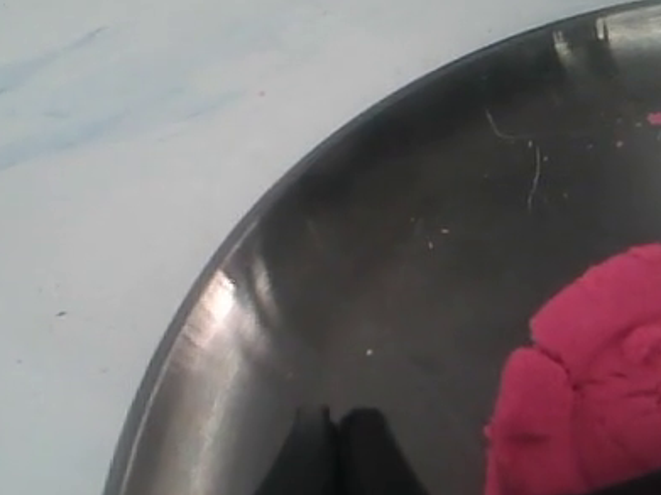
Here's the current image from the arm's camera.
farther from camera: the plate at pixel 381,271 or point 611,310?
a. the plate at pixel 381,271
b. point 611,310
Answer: a. the plate at pixel 381,271
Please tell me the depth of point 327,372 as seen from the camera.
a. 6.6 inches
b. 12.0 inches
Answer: a. 6.6 inches
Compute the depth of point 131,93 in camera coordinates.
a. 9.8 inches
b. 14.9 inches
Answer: a. 9.8 inches
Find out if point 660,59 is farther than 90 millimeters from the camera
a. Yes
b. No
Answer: a. Yes
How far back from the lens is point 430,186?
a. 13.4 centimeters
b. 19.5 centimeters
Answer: b. 19.5 centimeters
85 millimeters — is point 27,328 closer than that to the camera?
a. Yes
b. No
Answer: b. No
